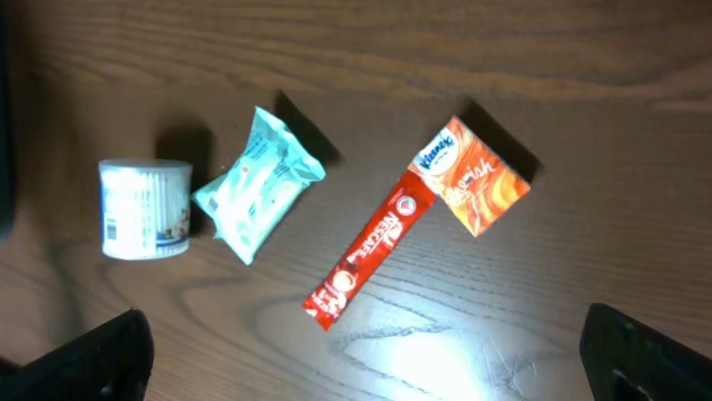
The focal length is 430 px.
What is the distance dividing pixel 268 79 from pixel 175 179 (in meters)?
0.125

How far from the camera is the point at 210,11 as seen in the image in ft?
1.317

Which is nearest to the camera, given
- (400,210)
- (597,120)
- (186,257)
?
(597,120)

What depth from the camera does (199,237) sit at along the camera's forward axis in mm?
432

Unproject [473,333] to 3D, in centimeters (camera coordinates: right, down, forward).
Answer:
(9.3, 10.5, 33.5)

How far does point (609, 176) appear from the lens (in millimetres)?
288

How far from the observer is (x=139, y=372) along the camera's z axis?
0.092 metres

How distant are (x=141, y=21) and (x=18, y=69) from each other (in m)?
0.212

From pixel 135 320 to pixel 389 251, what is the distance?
0.266 m

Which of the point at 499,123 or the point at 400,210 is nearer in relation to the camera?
the point at 499,123

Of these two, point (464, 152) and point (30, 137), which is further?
point (30, 137)

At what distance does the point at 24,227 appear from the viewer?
0.543 m

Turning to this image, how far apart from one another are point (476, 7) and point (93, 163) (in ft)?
1.436

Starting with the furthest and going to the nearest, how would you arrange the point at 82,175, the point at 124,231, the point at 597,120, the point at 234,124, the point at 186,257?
the point at 82,175 > the point at 186,257 > the point at 234,124 > the point at 124,231 > the point at 597,120

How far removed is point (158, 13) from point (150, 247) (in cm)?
23.8

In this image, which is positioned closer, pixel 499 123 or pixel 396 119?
pixel 499 123

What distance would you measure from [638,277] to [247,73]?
1.167 ft

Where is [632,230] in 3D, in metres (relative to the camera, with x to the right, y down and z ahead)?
(0.189, 0.020, 0.286)

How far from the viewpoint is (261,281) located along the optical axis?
1.338 ft

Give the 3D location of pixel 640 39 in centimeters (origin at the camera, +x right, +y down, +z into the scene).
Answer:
(18.8, -10.6, 27.3)

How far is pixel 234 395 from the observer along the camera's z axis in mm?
434

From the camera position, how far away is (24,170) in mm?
532

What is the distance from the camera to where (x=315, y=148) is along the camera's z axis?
37.2cm
